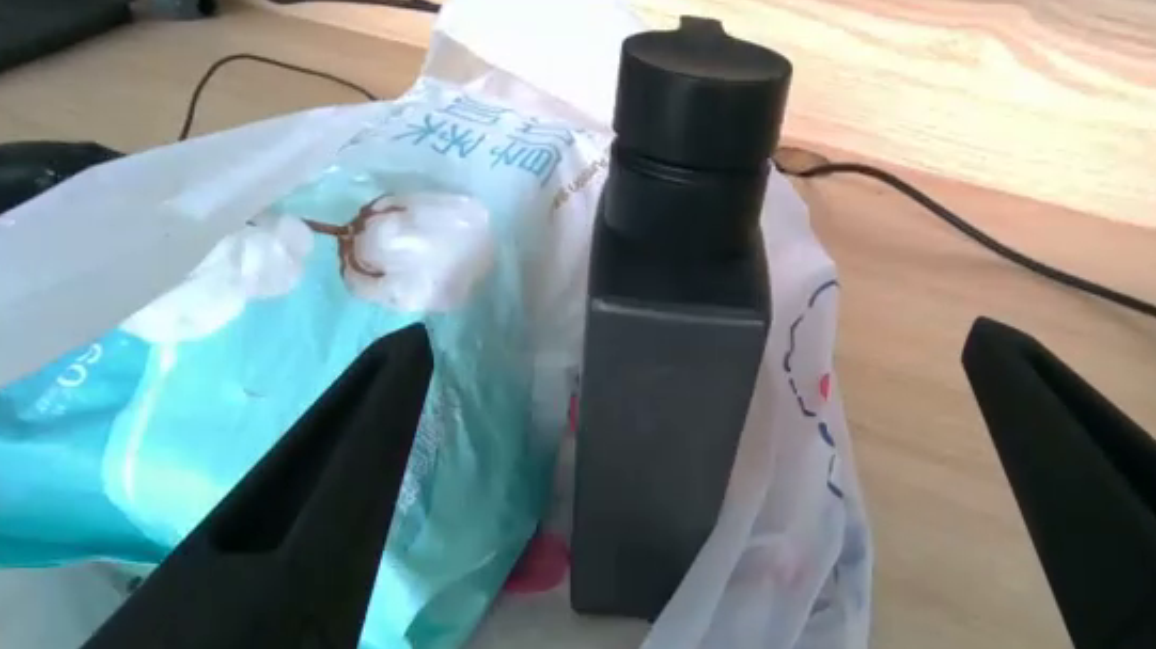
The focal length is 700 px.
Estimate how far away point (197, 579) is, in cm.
6.9
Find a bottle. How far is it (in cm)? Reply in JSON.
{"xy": [667, 415], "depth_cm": 13.3}
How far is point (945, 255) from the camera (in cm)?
36.9
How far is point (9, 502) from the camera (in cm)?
13.3
